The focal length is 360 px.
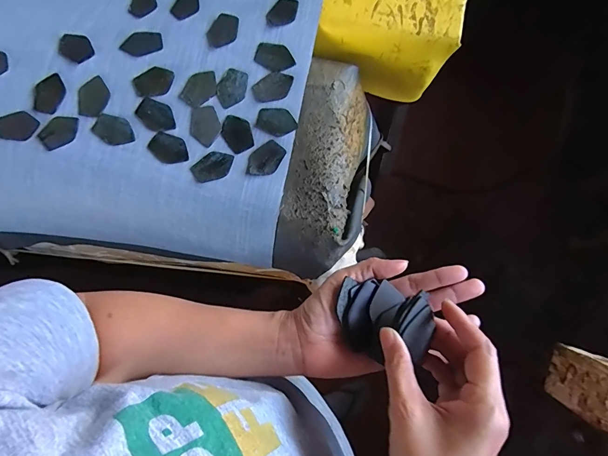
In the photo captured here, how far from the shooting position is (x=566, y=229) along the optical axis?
106.2 centimetres

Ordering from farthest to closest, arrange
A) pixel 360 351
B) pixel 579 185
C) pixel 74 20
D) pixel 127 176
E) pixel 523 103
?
pixel 523 103 > pixel 579 185 > pixel 74 20 > pixel 127 176 > pixel 360 351

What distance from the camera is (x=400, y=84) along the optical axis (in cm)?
56.7

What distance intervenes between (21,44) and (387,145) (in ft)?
2.281

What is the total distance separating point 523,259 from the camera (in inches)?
46.04

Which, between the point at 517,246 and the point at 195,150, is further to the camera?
the point at 517,246

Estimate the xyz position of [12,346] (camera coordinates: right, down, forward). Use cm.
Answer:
(-16.5, 6.7, 20.2)

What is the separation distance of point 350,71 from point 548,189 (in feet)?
2.933

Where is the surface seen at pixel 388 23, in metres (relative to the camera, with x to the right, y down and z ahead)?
(0.117, -0.283, 0.491)

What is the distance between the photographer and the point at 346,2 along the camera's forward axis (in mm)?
505

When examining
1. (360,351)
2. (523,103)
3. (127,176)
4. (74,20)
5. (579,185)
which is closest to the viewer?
(360,351)

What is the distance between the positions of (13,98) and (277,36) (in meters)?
0.360

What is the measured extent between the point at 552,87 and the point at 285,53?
3.236 feet

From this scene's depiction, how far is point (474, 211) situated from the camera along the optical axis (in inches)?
49.73

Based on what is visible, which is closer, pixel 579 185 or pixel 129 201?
pixel 129 201

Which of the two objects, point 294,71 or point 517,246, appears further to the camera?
point 517,246

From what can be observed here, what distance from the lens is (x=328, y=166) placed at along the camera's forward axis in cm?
46.6

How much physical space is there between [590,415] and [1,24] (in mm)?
803

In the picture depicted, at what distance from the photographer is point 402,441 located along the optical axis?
22.5 cm

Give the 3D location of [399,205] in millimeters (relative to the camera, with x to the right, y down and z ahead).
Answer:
(323, -76, 1201)

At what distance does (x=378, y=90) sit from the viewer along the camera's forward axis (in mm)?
588

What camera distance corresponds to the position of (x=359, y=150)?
0.524 m

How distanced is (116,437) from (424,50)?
0.547 metres
